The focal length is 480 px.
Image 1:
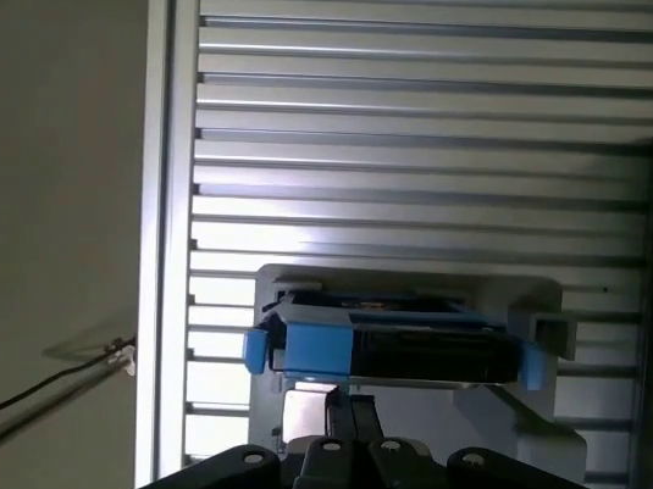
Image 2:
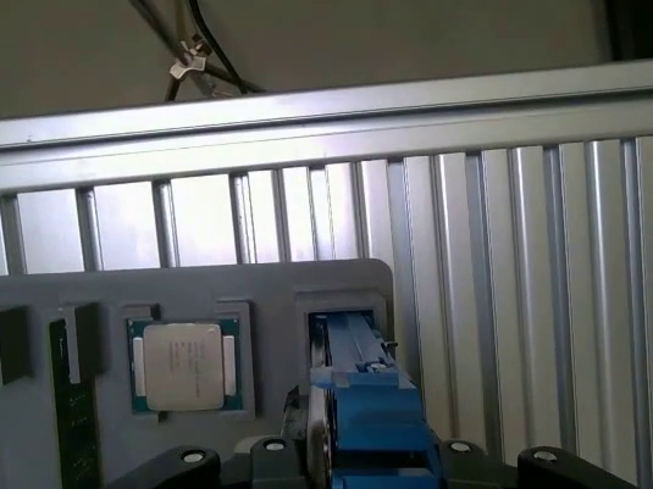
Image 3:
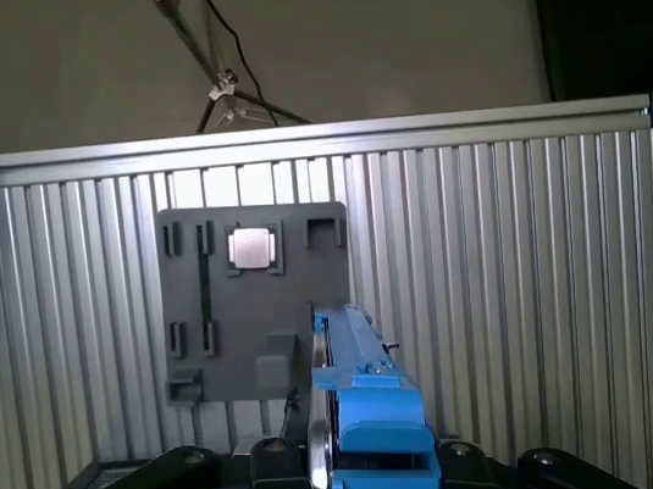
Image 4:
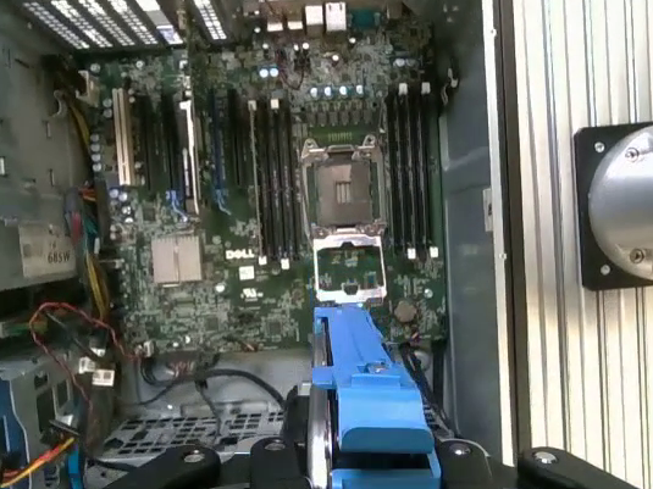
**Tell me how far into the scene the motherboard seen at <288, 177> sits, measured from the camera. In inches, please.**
Roughly 17.6 inches.

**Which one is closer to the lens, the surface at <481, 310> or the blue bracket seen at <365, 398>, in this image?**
I'd say the blue bracket seen at <365, 398>.

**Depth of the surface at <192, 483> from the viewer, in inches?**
I'd estimate 3.5 inches.

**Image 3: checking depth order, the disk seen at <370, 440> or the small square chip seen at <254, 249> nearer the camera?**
The disk is the nearer one.

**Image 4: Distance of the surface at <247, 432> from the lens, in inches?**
Looks like 16.2 inches.

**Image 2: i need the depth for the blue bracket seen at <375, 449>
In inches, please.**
Approximately 3.9 inches.

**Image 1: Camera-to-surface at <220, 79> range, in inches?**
Its depth is about 13.7 inches.

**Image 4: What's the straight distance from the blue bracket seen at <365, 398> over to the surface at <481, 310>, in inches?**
It comes to 10.7 inches.

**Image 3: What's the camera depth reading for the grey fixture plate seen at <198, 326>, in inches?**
Somewhere near 20.5 inches.

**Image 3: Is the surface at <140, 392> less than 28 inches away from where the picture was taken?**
yes

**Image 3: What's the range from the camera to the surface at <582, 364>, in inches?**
I'd estimate 21.4 inches.

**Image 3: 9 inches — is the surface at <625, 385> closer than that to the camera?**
no

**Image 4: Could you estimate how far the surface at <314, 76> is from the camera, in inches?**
17.5 inches from the camera.

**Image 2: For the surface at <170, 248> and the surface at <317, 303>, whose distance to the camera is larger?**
Farther: the surface at <170, 248>

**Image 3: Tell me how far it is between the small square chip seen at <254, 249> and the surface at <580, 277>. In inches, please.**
It comes to 14.4 inches.

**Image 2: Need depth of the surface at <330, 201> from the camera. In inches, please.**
It's 9.7 inches away.

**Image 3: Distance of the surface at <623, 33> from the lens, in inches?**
Approximately 49.2 inches.

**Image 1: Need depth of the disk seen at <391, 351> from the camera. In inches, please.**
Looks like 7.5 inches.

